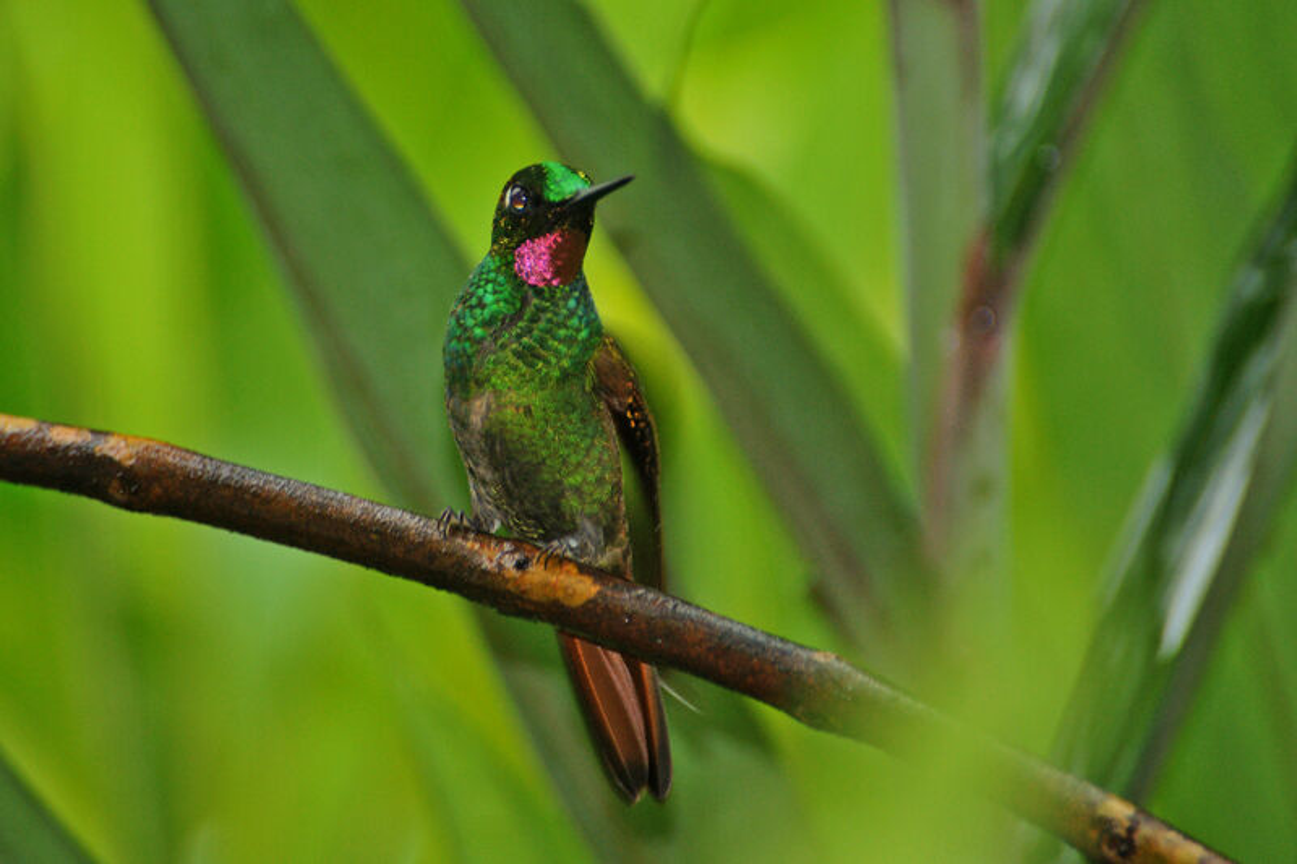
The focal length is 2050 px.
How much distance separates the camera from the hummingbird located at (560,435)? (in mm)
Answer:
313mm
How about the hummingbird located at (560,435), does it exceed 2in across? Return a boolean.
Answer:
false
